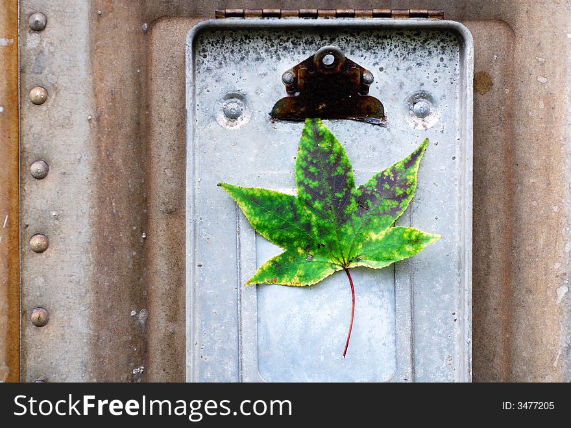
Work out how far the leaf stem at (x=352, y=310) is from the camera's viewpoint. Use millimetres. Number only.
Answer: 369
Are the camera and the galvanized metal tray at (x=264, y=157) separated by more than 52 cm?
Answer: No
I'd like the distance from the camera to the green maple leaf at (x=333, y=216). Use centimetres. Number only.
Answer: 35.7
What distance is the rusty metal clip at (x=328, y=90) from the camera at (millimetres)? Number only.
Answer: 365
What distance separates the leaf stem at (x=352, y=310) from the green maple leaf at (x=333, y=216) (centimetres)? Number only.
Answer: 5.5
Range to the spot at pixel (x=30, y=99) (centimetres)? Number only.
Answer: 39.0
